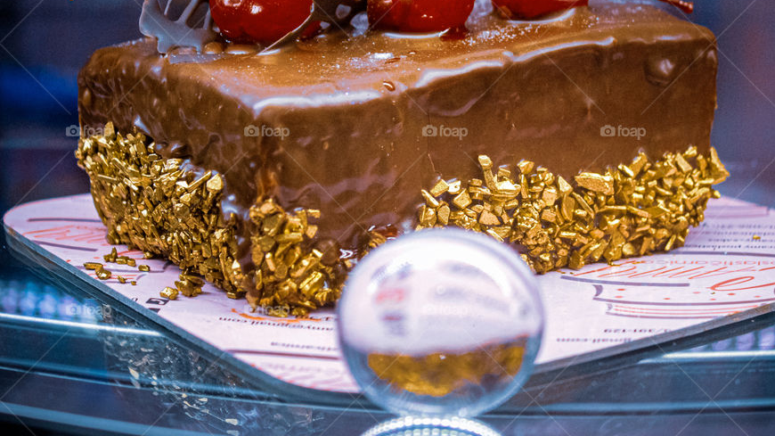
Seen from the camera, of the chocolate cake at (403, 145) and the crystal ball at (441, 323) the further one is the chocolate cake.
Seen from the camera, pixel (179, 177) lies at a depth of 320 mm.
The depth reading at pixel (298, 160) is 300 mm.
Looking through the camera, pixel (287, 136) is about 298 mm away.
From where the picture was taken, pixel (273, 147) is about 298 mm away.
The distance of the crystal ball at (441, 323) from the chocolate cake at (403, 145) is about 75 mm.
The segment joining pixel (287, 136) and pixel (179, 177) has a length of 35 mm.
